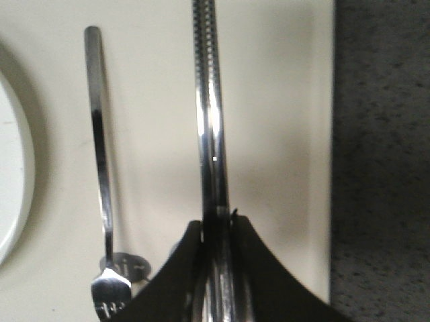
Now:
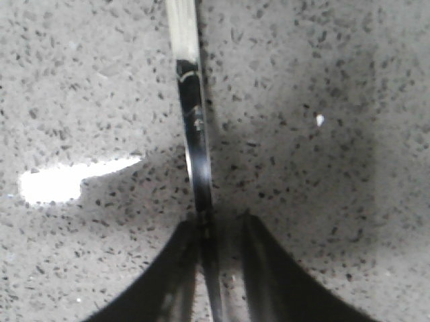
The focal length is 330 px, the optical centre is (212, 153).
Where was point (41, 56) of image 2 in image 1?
out of view
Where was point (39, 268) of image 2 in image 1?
out of view
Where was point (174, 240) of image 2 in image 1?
on the gripper
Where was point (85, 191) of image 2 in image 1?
out of view
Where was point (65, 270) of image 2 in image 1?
out of view
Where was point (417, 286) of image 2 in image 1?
out of view
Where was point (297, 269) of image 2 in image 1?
on the gripper
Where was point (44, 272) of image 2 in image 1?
out of view
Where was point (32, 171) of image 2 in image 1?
out of view
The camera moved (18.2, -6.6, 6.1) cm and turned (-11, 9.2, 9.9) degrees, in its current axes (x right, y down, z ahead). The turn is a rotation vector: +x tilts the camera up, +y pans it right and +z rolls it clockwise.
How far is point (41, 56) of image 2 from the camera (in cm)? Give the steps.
Match in image 1: out of view, so can't triangulate
Estimated depth ~ 10.8 cm
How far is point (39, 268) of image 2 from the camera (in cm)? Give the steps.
Match in image 1: out of view, so can't triangulate
Estimated depth ~ 12.6 cm
